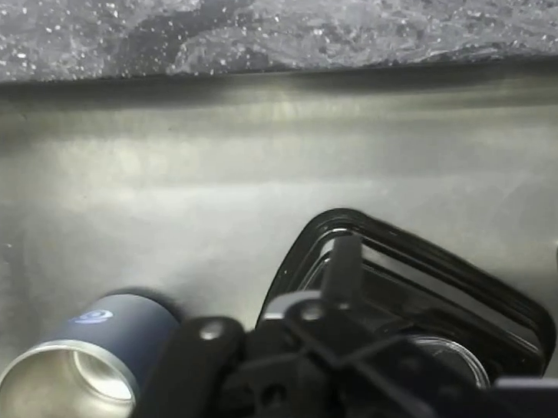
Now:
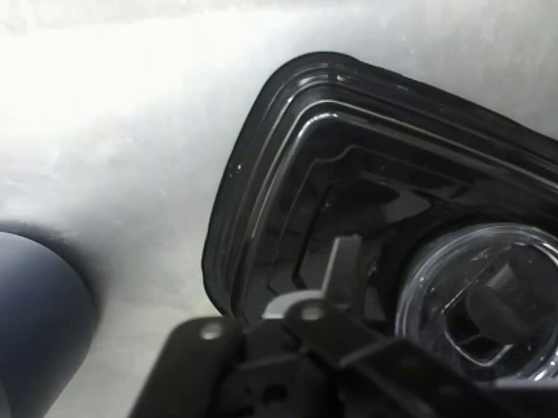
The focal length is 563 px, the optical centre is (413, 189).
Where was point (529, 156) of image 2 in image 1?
[467, 289]
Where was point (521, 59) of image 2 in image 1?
[473, 222]
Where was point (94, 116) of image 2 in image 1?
[203, 233]
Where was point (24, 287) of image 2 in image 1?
[152, 335]
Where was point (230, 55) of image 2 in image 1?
[288, 205]
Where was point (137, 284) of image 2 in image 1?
hidden
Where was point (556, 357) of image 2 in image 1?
out of view
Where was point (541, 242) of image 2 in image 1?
[468, 347]
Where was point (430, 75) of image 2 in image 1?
[411, 227]
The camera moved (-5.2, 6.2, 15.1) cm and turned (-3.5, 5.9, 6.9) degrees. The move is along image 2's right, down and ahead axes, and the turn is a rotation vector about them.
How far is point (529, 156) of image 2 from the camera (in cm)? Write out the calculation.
Match in image 1: (467, 289)
Lens distortion: small
Corrected for the turn = (467, 289) rotated by (3.5, -5.9, -6.9) degrees = (418, 250)
Parallax in x = 418 - 529 = -111 px
Pixels from centre = 418 - 413 = 5 px
Depth = (focal length * move right - pixels from centre * move ahead) / parallax = (563 * (-5.2) - 5 * 15.1) / (-111) = (-2927.6 - 75.5) / (-111) = -3003.1 / (-111) = 27.1 cm
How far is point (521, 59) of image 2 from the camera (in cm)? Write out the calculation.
Match in image 1: (473, 222)
Lens distortion: small
Corrected for the turn = (473, 222) rotated by (3.5, -5.9, -6.9) degrees = (416, 184)
Parallax in y = 184 - 59 = 125 px
Pixels from centre = 184 - 189 = -5 px
Depth = (focal length * move down - pixels from centre * move ahead) / parallax = (563 * 6.2 - (-5) * 15.1) / 125 = (3490.6 - (-75.5)) / 125 = 3566.1 / 125 = 28.5 cm
